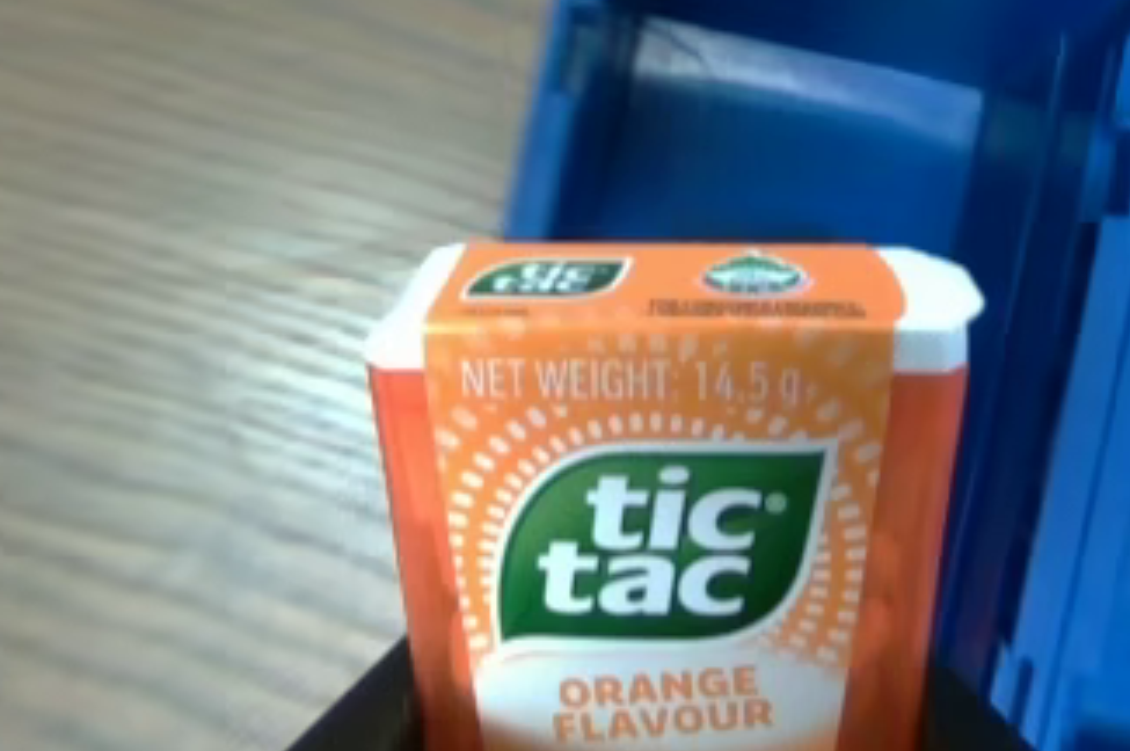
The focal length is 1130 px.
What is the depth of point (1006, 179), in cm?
22.8
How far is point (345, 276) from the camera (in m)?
0.262
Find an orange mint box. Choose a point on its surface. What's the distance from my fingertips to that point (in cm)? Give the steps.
Where the fingertips would meet: pixel (649, 712), depth: about 9.6 cm
Orange mint box: pixel (665, 408), depth: about 7.1 cm
Forward = object depth - fingertip depth = 7.1 - 9.6 = -2.5 cm
Right of the fingertips: about 0.1 cm
Down from the fingertips: about -2.9 cm
Total distance = sqrt(forward^2 + right^2 + down^2) = sqrt((-2.5)^2 + 0.1^2 + (-2.9)^2) = 3.8 cm
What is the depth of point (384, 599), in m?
0.257
